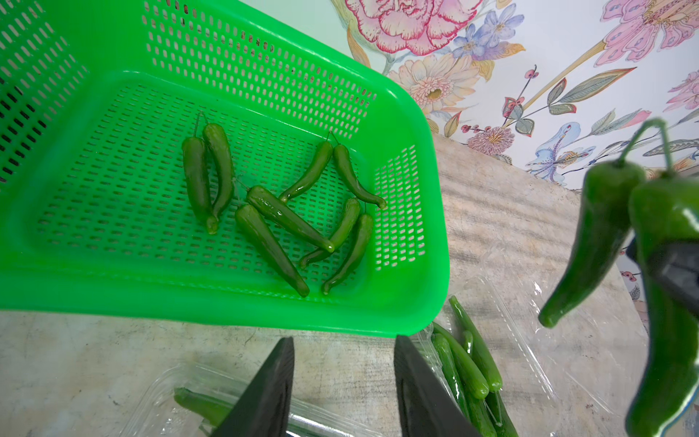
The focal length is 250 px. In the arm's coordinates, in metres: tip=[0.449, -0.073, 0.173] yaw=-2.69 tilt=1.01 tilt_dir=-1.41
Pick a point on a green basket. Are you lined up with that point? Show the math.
Green basket: pixel (113, 71)
Where the gripper would land if it went straight down: (273, 350)
Offset right in the picture ≈ -0.193 m
Offset up in the picture ≈ 0.232 m
Picture right, in the arm's axes = (cos(yaw), sin(yaw)) = (cos(-2.69), sin(-2.69)) = (-0.900, -0.436)
Picture up, in the arm's axes = (-sin(yaw), cos(yaw)) = (0.436, -0.900)
Move = offset right × picture right + offset up × picture up = -0.193 × (-0.900, -0.436) + 0.232 × (0.436, -0.900) = (0.275, -0.125) m
Goal = tip + move = (0.449, -0.073) + (0.275, -0.125) = (0.724, -0.198) m
Length of the move = √(0.275² + (-0.125)²) = 0.302 m
Lined up (within 0.02 m)? 0.302 ≥ 0.02, so no
